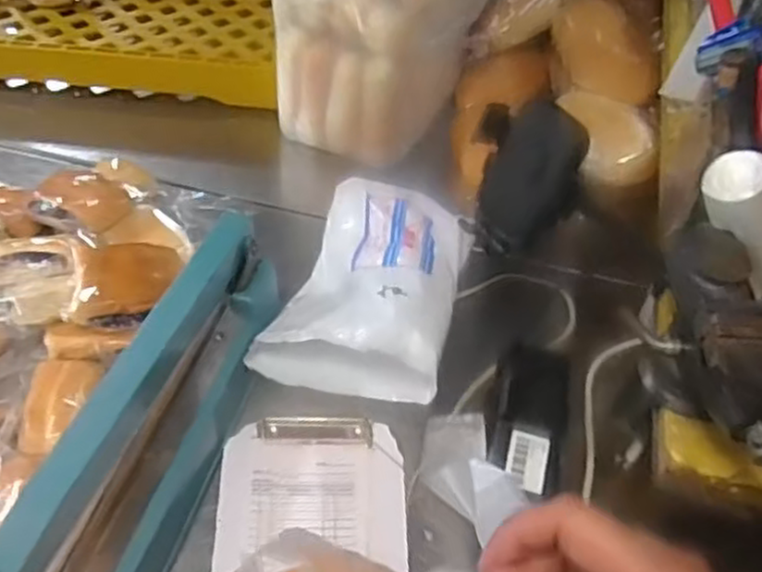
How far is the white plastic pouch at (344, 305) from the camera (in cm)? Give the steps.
Edge pixels: (381, 181), (330, 393)
True size ≈ 20.7 cm
Size in the image = sqrt((381 - 330)^2 + (393 - 181)^2) = 218 px
Focal length ≈ 740 px
Depth = focal length * true size / size in the image = 740 * 20.7 / 218 = 70.3 cm
